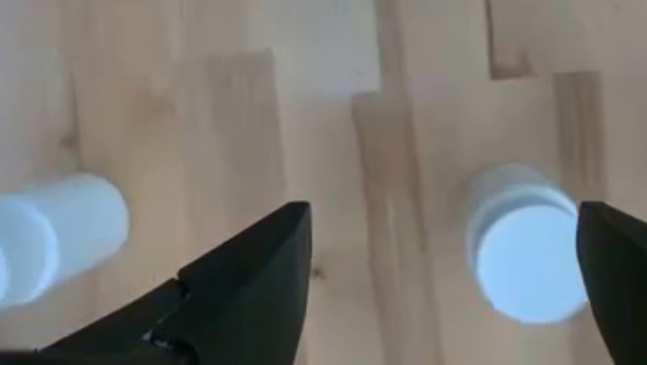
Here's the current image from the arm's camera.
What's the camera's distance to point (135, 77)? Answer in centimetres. Estimated at 24.9 centimetres.
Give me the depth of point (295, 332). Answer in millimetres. 98 millimetres or so.
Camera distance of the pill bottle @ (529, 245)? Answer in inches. The depth is 6.0 inches.
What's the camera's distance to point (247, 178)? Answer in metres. Maybe 0.247 metres.
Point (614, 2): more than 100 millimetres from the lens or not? yes
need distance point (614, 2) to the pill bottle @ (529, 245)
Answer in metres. I get 0.116 metres.
